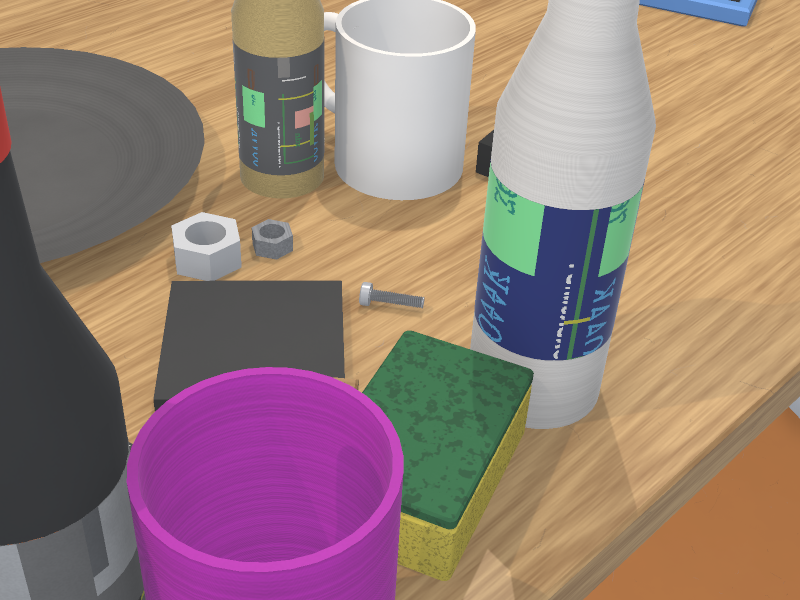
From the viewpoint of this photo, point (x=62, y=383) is 28 centimetres away.
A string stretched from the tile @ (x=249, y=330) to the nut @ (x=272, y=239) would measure 7 centimetres.
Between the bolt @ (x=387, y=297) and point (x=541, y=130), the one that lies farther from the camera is the bolt @ (x=387, y=297).
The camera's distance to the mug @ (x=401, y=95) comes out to 58 centimetres.
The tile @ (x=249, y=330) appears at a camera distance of 52 centimetres.
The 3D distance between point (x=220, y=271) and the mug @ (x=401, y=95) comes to 13 centimetres.
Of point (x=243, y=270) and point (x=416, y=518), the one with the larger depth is point (x=243, y=270).
